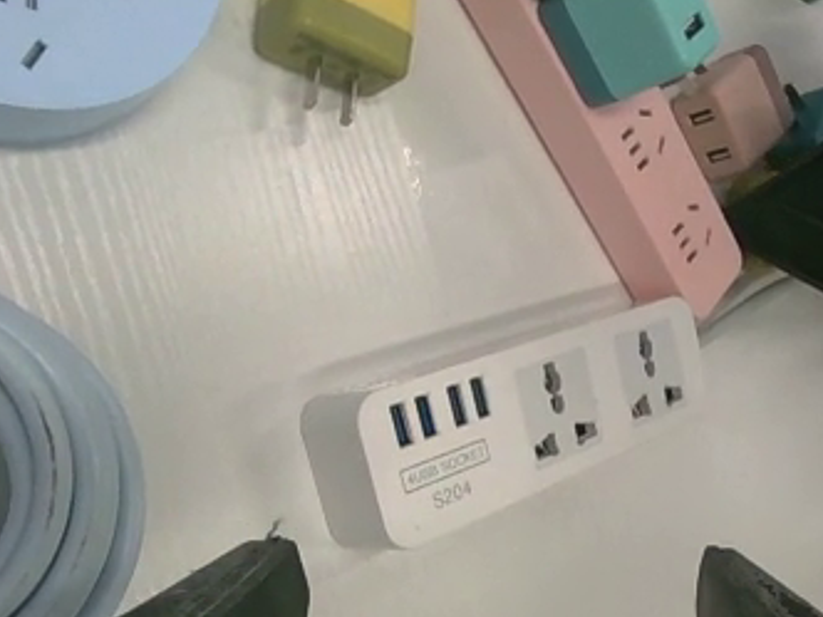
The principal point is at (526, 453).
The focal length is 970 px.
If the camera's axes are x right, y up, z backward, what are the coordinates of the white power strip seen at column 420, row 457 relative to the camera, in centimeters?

(-3.1, -0.1, -28.7)

